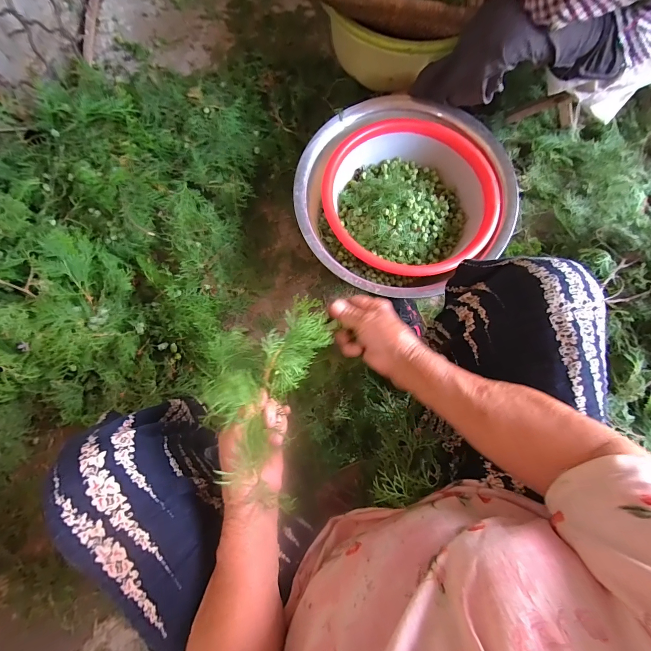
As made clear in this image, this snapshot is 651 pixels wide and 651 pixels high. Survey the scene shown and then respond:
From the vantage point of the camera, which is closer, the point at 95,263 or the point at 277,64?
the point at 95,263

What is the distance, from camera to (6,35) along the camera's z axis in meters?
0.748

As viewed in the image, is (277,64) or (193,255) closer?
(193,255)

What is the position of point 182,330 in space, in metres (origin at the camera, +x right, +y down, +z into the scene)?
(-0.303, 0.010, 0.690)

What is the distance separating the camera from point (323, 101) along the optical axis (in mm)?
850

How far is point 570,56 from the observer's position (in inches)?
23.14

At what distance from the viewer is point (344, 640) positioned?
229 mm

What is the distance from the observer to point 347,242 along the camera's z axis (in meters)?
0.673

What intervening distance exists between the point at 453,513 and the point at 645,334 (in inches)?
24.60

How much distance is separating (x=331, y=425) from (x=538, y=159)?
836 mm

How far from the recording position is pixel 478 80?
579 millimetres

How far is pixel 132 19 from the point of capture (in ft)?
2.901

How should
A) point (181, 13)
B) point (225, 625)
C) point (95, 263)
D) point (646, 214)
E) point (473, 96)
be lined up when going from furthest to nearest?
point (181, 13)
point (646, 214)
point (95, 263)
point (473, 96)
point (225, 625)

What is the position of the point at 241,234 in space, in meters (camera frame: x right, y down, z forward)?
(-0.200, -0.216, 0.777)

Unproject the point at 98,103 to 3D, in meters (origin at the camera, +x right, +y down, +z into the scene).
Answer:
(-0.475, -0.466, 0.683)

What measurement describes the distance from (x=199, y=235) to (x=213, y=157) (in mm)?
189

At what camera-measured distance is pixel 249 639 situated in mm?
257

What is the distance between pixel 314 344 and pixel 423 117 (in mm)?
640

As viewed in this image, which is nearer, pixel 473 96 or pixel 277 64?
pixel 473 96

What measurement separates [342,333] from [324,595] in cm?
25.9

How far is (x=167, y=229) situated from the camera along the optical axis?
0.730 m

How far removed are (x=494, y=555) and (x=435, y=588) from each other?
0.149 feet

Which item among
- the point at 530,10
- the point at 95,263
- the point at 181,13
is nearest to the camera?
the point at 530,10
